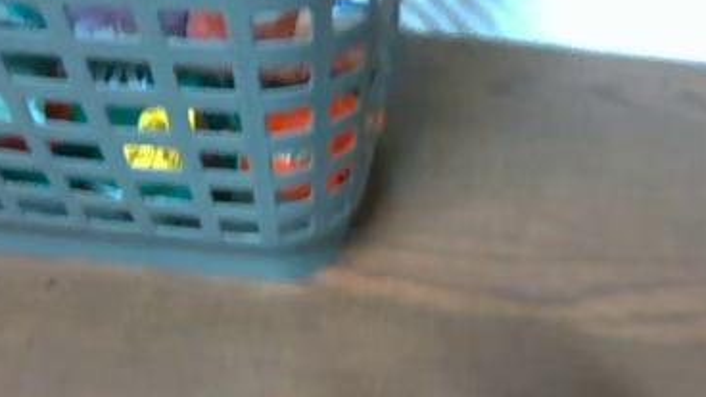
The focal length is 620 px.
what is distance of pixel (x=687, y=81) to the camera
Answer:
approximately 54.2 cm
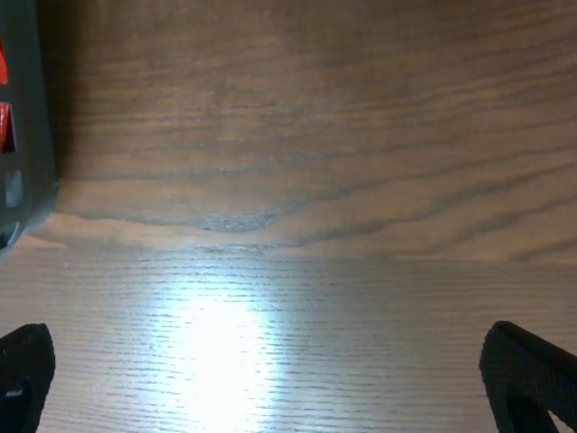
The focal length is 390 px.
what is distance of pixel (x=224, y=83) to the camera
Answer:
approximately 23.1 cm
